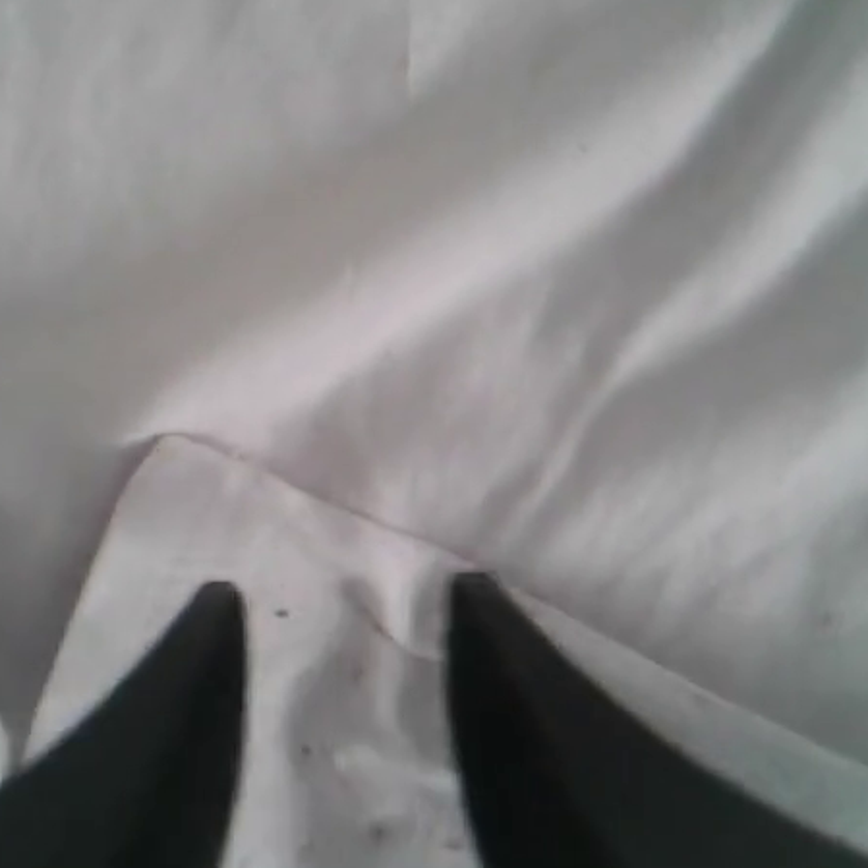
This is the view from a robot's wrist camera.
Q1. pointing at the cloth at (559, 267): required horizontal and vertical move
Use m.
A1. Right: 0.034 m, then up: 0.039 m

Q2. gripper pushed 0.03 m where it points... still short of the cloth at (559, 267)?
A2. Yes

